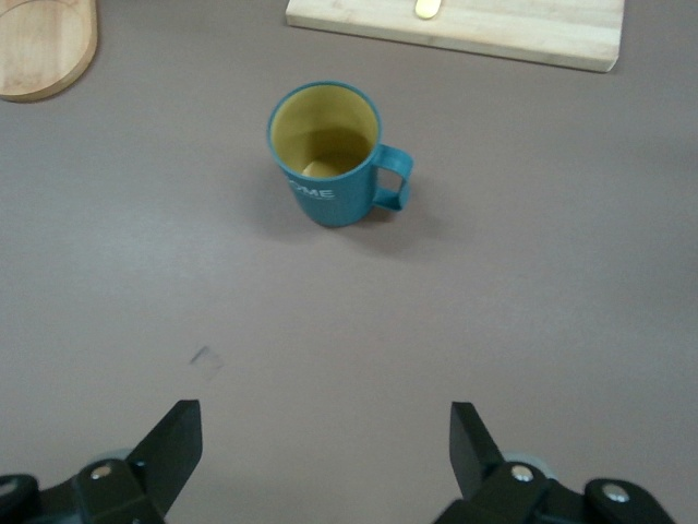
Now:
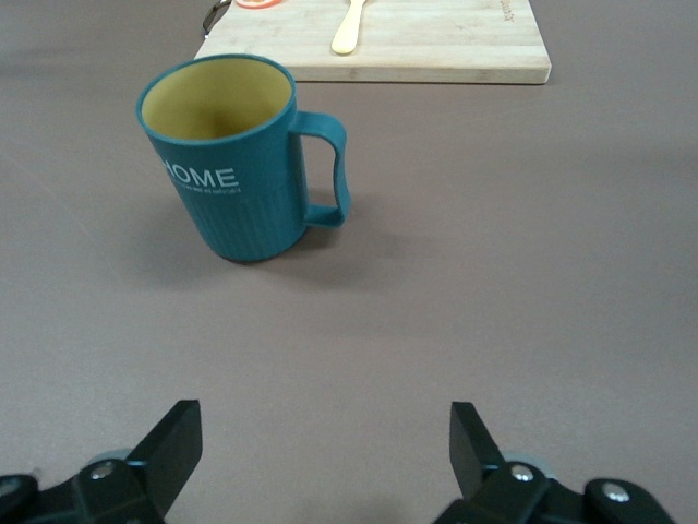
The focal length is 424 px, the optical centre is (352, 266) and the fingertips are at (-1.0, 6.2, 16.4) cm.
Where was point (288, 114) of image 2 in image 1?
[374, 156]
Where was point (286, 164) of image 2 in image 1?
[367, 181]
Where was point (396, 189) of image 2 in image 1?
[447, 175]
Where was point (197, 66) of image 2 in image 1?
[310, 90]
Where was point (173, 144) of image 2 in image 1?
[295, 176]
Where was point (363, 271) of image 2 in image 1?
[412, 246]
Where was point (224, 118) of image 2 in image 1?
[326, 130]
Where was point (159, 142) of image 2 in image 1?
[285, 170]
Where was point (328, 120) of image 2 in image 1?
[400, 158]
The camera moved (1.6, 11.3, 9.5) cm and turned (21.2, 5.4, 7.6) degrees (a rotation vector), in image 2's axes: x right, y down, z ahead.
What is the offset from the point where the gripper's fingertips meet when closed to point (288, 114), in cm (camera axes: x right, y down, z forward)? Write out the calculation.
Match in image 1: (374, 156)
Lens distortion: small
Without the rotation = (374, 156) rotated by (-21.2, -5.4, -7.6) degrees = (330, 316)
Parallax in y = 316 - 114 = 202 px
Pixels from centre = 316 - 266 = 50 px
Depth = (focal length * move down - pixels from centre * move ahead) / parallax = (424 * 11.3 - 50 * 9.5) / 202 = (4791.2 - 475) / 202 = 4316.2 / 202 = 21.4 cm
Right of the camera = (x - centre x) * depth / focal length = (288 - 352) * 21.4 / 424 = -3.2 cm
Down from the camera = (y - centre y) * depth / focal length = (114 - 266) * 21.4 / 424 = -7.7 cm
From the fingertips = (right, down, depth) - fingertips = (-3.2, -7.7, 21.4) - (-1.0, 6.2, 16.4) = (-2.2, -13.9, 5.0) cm
Between the fingers? no
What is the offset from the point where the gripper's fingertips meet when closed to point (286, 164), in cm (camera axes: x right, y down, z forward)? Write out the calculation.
Match in image 1: (367, 181)
Lens distortion: small
Without the rotation = (367, 181) rotated by (-21.2, -5.4, -7.6) degrees = (326, 341)
Parallax in y = 341 - 164 = 177 px
Pixels from centre = 341 - 266 = 75 px
Depth = (focal length * move down - pixels from centre * move ahead) / parallax = (424 * 11.3 - 75 * 9.5) / 177 = (4791.2 - 712.5) / 177 = 4078.7 / 177 = 23.0 cm
Right of the camera = (x - centre x) * depth / focal length = (286 - 352) * 23.0 / 424 = -3.6 cm
Down from the camera = (y - centre y) * depth / focal length = (164 - 266) * 23.0 / 424 = -5.5 cm
From the fingertips = (right, down, depth) - fingertips = (-3.6, -5.5, 23.0) - (-1.0, 6.2, 16.4) = (-2.6, -11.7, 6.6) cm
Between the fingers? no
